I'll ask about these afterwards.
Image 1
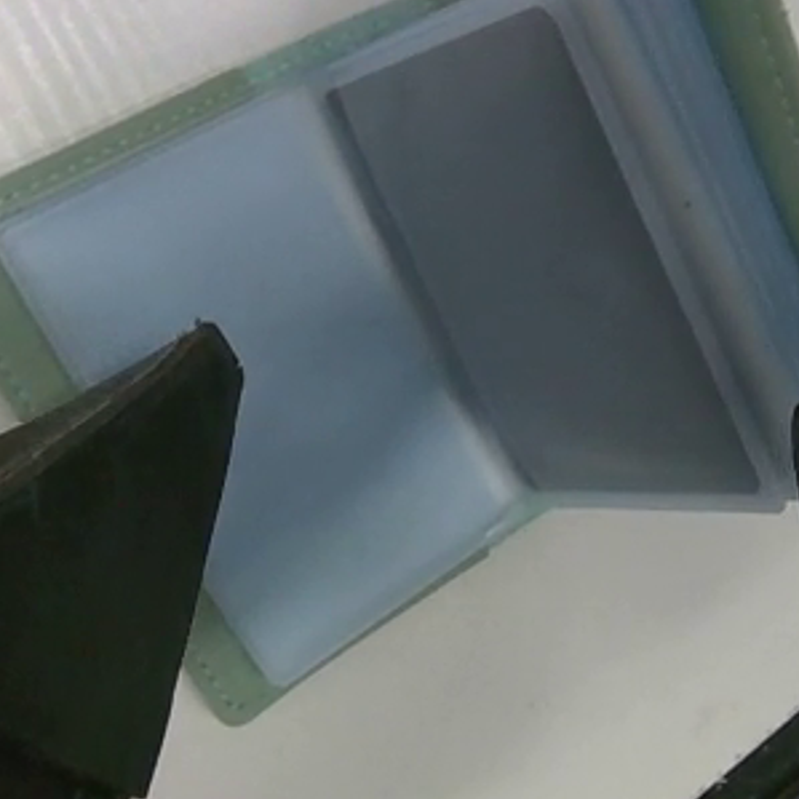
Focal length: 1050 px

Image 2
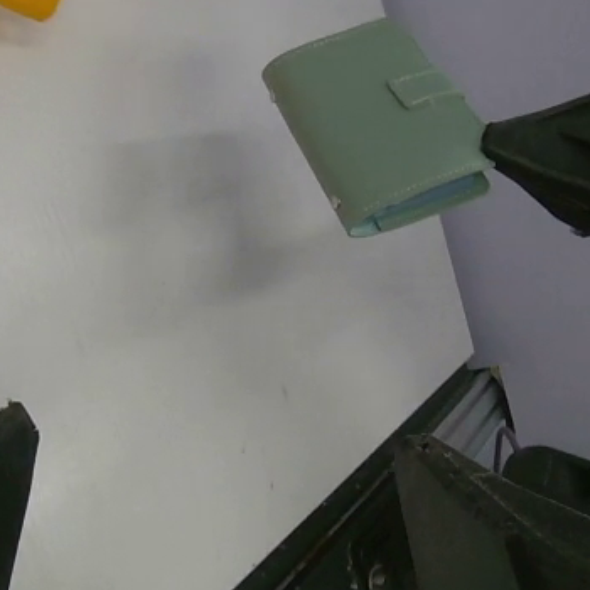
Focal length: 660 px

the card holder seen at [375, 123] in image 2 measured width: 7.9 cm
